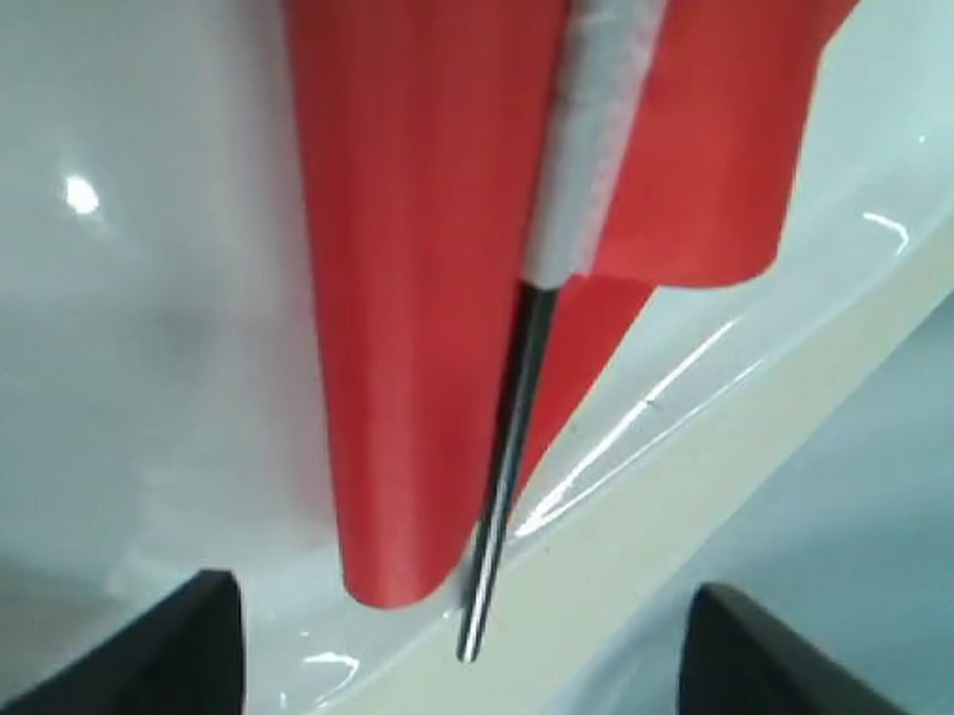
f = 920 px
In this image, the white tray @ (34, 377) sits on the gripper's left.
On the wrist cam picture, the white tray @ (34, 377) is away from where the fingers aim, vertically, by 41 mm up.
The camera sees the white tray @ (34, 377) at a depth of 105 mm.
